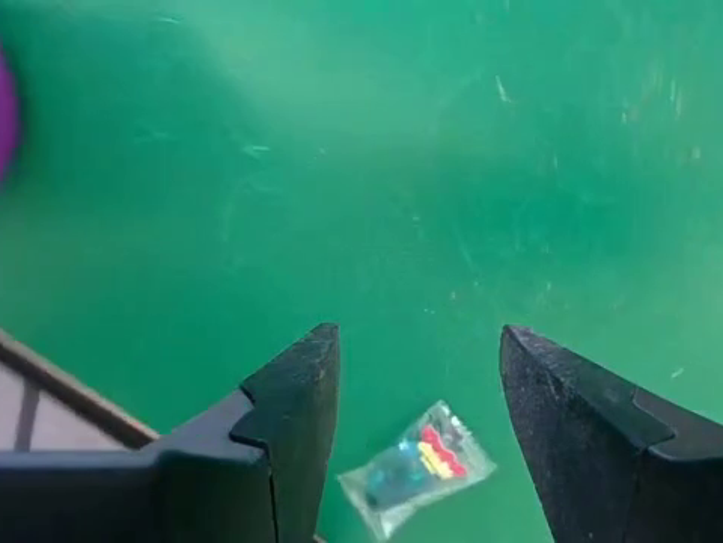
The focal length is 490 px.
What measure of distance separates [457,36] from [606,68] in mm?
57

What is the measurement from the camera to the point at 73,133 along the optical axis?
0.274 m

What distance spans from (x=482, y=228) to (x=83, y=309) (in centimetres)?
24.6

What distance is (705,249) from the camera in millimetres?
174

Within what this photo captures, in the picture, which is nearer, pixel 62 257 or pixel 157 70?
pixel 157 70

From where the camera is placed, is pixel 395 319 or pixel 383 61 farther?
pixel 395 319

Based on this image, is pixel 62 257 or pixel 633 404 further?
pixel 62 257

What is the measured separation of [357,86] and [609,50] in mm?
99

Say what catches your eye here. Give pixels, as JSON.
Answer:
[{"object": "clear greenish-wrapped candy", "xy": [417, 466]}]

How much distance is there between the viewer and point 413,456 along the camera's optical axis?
0.238 meters

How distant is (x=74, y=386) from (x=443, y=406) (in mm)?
247

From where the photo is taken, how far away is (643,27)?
16.5 cm

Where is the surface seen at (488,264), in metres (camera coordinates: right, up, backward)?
(0.054, 0.003, -0.205)

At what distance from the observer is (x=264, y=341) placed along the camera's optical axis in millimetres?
258

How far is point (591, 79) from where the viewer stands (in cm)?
17.5

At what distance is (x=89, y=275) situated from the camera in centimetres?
29.6

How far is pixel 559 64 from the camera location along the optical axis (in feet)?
0.583

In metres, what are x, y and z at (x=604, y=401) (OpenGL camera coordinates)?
(0.035, -0.019, -0.068)
